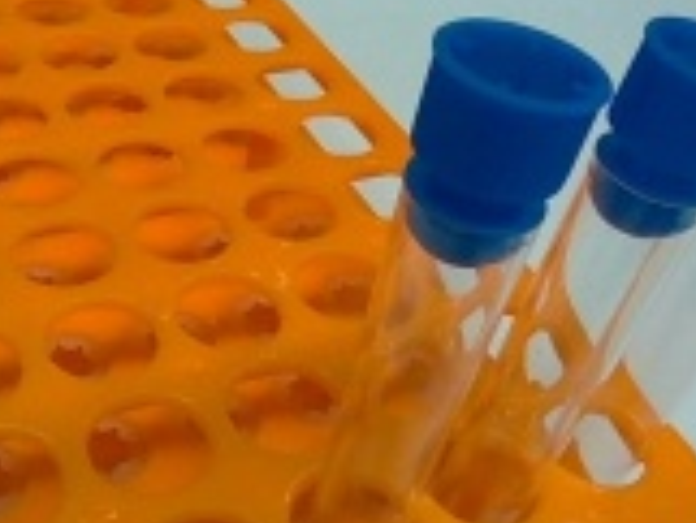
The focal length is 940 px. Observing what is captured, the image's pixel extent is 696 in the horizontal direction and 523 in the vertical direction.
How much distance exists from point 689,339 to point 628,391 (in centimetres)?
1.2

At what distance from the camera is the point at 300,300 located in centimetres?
16.7

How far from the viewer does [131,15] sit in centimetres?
24.7

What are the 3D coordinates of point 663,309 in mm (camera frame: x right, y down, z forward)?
(42, 7, 131)

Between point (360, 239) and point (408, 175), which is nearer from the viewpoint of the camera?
point (408, 175)

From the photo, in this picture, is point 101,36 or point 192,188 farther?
point 101,36

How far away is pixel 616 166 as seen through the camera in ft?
0.341

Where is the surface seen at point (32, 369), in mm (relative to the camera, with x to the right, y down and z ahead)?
(-50, 17, 143)

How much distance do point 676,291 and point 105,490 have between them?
0.273ft

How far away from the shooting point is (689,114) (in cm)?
9.6

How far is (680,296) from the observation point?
0.130m

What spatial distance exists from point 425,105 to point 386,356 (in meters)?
0.034

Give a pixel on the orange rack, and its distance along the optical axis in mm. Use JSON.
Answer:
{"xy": [67, 330], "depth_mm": 153}

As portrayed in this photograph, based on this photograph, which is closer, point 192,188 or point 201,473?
point 201,473

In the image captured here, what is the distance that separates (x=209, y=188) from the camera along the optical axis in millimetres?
187

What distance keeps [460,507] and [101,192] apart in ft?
0.297

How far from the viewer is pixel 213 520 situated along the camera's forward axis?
0.429ft

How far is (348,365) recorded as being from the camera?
15.8cm
